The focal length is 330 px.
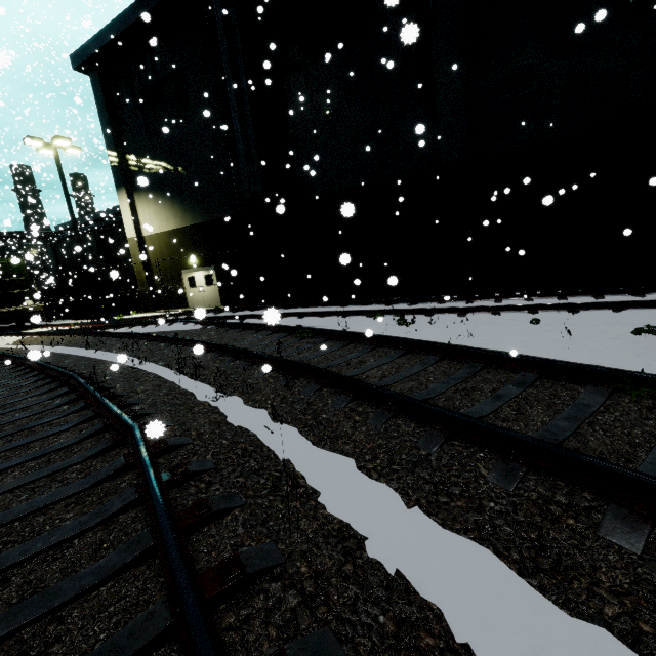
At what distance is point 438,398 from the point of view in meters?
4.36

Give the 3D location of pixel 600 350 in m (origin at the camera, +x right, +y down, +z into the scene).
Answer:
(4.70, 0.38, 5.67)

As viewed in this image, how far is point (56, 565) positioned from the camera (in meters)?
2.44

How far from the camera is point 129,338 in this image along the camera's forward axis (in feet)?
38.1

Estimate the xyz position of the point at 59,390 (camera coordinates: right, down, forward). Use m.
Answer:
(-5.53, 1.28, 6.76)

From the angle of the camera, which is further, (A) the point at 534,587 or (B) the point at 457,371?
(B) the point at 457,371

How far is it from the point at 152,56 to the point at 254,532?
24178mm

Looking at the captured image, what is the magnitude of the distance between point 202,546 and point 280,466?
110cm

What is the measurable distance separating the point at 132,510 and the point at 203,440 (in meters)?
1.16

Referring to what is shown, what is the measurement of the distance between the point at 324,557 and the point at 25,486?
3442mm

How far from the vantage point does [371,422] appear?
3.91 meters

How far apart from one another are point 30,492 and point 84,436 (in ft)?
3.49

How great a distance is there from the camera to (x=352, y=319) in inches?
414

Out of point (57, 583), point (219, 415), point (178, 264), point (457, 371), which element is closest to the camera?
point (57, 583)

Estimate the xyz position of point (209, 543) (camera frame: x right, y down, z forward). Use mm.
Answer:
(-884, 1611, 2449)

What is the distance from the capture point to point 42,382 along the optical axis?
7293mm

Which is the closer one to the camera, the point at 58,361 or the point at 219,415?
the point at 219,415

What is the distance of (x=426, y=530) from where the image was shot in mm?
2445

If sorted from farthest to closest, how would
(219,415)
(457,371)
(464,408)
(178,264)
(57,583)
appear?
1. (178,264)
2. (457,371)
3. (219,415)
4. (464,408)
5. (57,583)

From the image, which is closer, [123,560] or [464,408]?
[123,560]

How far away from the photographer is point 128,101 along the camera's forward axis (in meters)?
19.6

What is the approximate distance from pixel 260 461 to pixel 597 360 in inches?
212

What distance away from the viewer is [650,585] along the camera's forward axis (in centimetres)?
183
